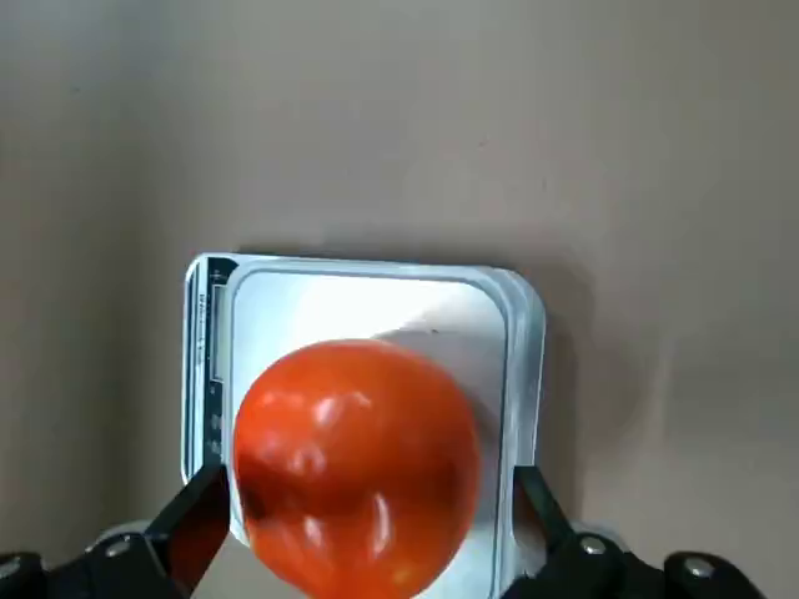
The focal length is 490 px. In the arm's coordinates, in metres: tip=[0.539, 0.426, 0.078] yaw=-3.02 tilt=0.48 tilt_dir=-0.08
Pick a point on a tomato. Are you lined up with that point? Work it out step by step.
Tomato: at (356, 454)
Where the gripper would land: (374, 470)
Offset right in the image ≈ 0.005 m, ignoring height (the point only appears left of the landing spot because of the viewpoint)
Offset up in the image ≈ 0.011 m
Image right, in the arm's axes = (cos(yaw), sin(yaw)) = (cos(-3.02), sin(-3.02)) = (-0.993, -0.121)
Image up, in the arm's axes = (-sin(yaw), cos(yaw)) = (0.121, -0.993)
Move = offset right × image right + offset up × image up = 0.005 × (-0.993, -0.121) + 0.011 × (0.121, -0.993) = (-0.004, -0.012) m
New position = tip + move = (0.539, 0.426) + (-0.004, -0.012) = (0.535, 0.414) m
Length of the move = √((-0.004)² + (-0.012)²) = 0.013 m
Lined up (within 0.02 m)? 0.013 < 0.02, so yes
